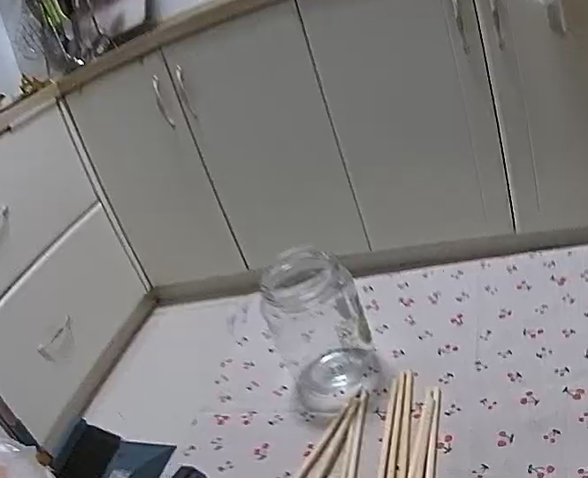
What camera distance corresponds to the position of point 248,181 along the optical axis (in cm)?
141.9

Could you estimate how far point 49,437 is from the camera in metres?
1.247

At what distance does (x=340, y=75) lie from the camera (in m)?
1.197

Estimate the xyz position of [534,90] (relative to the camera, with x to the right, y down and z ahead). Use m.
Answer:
(0.491, -0.331, 1.054)

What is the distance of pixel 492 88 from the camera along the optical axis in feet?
3.577

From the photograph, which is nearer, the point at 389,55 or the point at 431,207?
the point at 389,55

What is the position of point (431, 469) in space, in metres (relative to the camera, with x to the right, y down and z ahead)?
(0.095, 0.166, 0.360)

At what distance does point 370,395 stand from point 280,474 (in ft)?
0.353

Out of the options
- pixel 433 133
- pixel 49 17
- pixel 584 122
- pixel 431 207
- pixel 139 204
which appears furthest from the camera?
pixel 49 17

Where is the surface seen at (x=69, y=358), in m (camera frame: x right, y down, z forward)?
(-0.627, 0.294, 1.377)

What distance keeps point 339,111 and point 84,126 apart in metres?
0.758

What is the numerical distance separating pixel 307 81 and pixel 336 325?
2.961 feet

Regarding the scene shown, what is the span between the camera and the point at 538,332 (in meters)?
0.447

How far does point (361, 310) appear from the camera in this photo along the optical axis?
0.461 metres

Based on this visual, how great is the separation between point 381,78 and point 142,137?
2.183ft

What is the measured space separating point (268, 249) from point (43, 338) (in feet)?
2.177

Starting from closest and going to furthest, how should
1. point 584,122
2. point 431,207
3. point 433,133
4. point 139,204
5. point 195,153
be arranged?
point 584,122
point 433,133
point 431,207
point 195,153
point 139,204

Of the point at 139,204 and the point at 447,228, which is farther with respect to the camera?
the point at 139,204

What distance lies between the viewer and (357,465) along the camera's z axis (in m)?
0.397

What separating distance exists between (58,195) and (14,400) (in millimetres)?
554

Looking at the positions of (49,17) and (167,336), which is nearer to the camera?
(167,336)

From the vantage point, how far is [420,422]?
40.6cm

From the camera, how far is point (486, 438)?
0.369m
